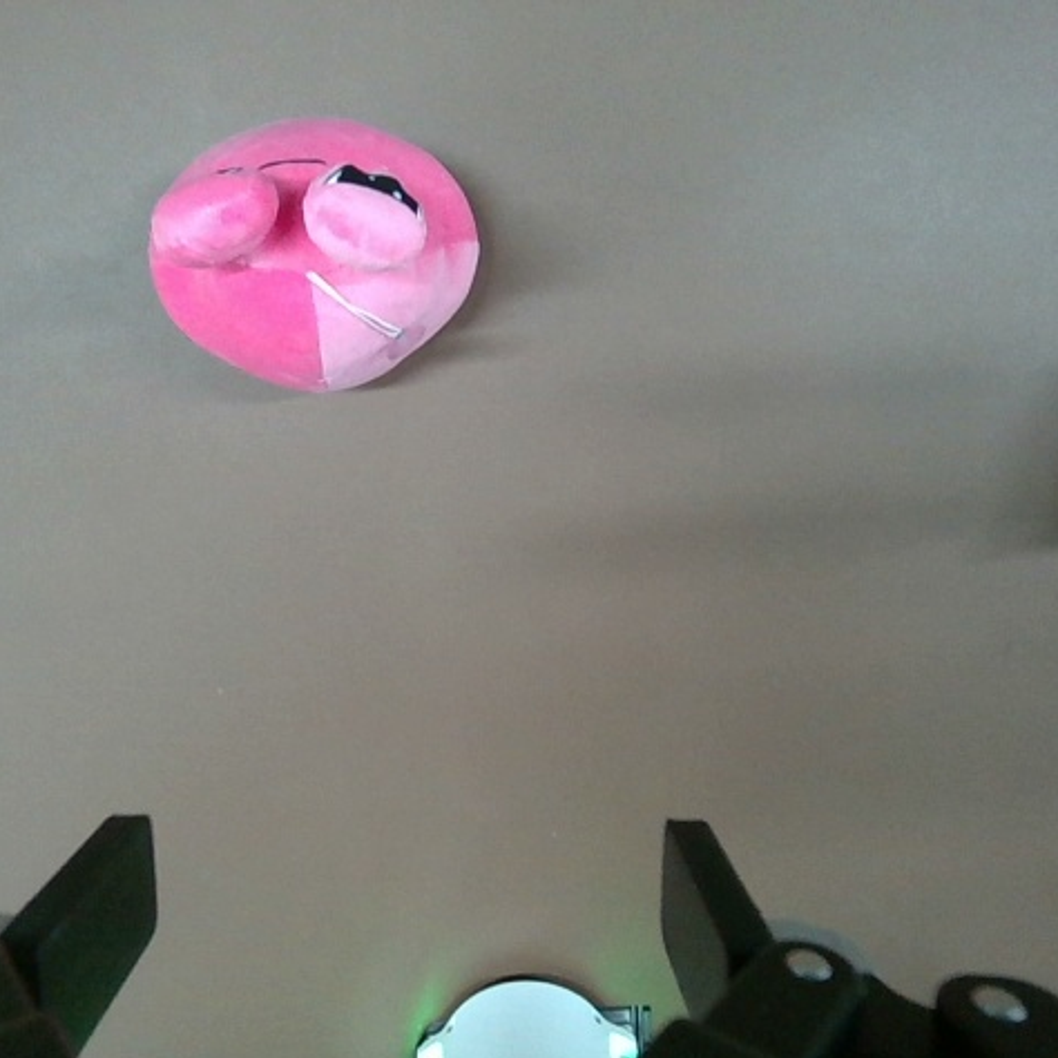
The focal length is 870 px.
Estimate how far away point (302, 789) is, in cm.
67.2
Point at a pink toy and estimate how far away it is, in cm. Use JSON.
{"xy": [313, 251], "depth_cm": 40.4}
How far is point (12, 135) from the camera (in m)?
0.565
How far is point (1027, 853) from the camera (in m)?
0.666
